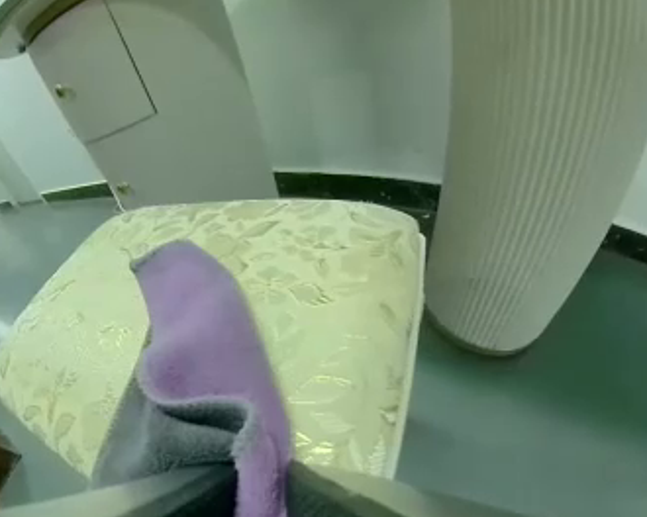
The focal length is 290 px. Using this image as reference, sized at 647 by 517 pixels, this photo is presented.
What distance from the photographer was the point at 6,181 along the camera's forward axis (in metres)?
1.93

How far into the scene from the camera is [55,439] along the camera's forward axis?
10.6cm

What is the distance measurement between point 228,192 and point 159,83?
0.26 metres

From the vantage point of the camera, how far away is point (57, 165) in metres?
1.49

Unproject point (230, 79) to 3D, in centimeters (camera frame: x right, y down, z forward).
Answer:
(-16.5, -35.7, 53.8)

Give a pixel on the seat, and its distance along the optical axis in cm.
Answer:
(336, 304), 15.7 cm

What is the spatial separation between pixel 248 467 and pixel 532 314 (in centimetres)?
56.3

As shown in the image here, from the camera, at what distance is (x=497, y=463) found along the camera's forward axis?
426 mm

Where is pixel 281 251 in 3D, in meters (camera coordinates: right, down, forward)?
(-0.027, -0.005, 0.194)

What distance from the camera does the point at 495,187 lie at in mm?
399

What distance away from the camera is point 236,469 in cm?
8.0

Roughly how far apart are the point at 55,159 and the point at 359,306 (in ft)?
7.45

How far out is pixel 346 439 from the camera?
106 mm

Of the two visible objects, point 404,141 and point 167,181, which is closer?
point 167,181

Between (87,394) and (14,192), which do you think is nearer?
(87,394)

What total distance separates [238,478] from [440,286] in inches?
22.52

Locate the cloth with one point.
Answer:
[197, 314]

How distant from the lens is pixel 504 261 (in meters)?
0.45

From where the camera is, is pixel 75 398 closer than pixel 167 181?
Yes
